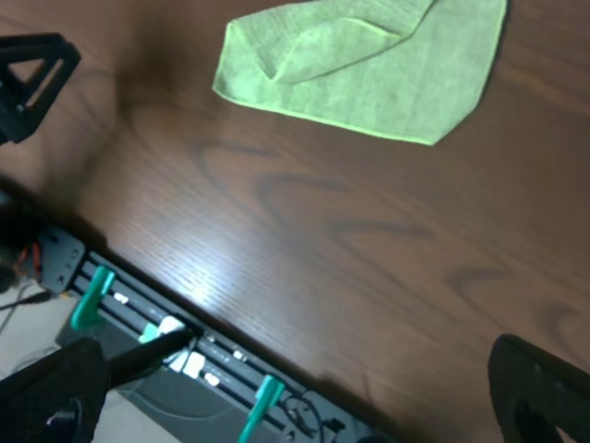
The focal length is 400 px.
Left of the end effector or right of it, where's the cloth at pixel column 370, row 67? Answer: right
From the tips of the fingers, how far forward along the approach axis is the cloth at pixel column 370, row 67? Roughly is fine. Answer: 0.41 m
